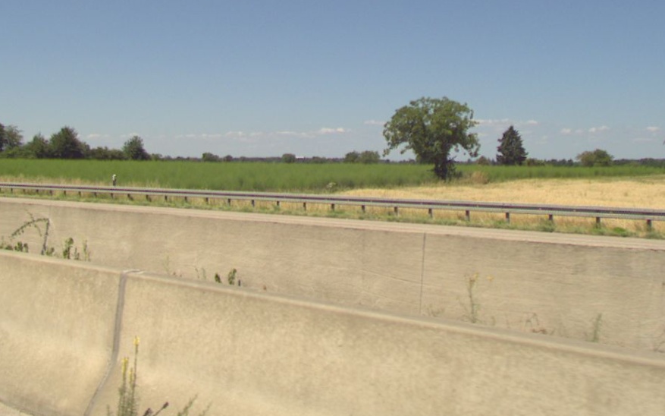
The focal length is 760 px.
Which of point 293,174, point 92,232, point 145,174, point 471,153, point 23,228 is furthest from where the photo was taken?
point 471,153

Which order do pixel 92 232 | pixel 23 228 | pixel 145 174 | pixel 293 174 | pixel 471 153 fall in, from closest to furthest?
1. pixel 92 232
2. pixel 23 228
3. pixel 145 174
4. pixel 293 174
5. pixel 471 153

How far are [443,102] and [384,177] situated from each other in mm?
13867

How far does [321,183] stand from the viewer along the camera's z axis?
186 feet

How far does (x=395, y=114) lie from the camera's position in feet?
231

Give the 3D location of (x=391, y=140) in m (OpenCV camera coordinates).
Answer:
(5.52, -6.34, 71.78)

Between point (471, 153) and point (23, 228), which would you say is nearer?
point (23, 228)

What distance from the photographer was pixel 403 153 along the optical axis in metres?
69.0

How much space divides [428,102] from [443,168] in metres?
6.19

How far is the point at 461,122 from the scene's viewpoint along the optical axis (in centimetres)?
6825

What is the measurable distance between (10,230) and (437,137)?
62714mm

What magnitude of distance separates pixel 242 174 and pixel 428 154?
17.9 meters

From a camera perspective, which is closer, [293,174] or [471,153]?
[293,174]

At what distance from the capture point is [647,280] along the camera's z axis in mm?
4618

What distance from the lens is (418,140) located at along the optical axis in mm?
69788

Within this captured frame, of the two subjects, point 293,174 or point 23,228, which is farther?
point 293,174

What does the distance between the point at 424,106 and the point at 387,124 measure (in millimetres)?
3761

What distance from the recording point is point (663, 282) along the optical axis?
4.58 meters

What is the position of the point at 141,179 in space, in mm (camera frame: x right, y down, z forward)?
(-14011, -2083, 54698)

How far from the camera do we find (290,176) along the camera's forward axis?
55856 mm

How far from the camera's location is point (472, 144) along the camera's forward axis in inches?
2875

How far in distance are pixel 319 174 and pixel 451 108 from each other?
16.4 metres

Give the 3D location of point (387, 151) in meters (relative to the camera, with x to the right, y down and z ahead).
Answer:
(5.13, -5.29, 72.04)
